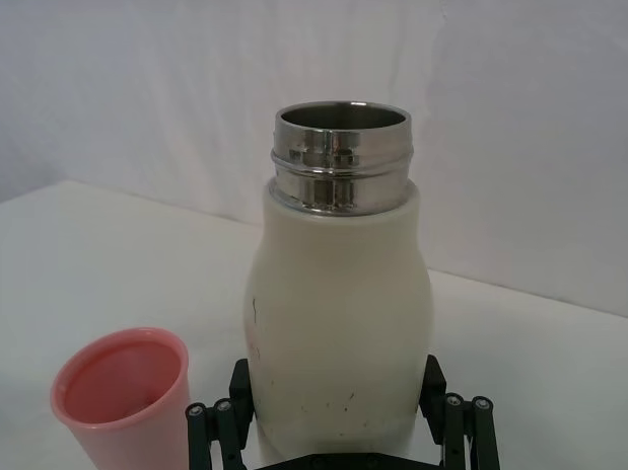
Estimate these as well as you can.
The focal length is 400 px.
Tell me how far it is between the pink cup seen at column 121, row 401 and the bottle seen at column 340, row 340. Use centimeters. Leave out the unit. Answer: 19.1
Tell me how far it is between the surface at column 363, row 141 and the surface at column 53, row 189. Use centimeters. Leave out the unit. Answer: 69.2
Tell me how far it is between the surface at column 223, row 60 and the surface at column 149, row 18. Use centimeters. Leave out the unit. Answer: 10.2
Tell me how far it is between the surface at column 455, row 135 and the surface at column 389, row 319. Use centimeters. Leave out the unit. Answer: 28.1
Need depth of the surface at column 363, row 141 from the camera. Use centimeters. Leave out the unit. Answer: 10.6
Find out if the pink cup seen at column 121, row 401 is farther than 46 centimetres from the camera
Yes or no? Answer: no
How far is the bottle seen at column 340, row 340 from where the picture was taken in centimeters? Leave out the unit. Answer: 12.1
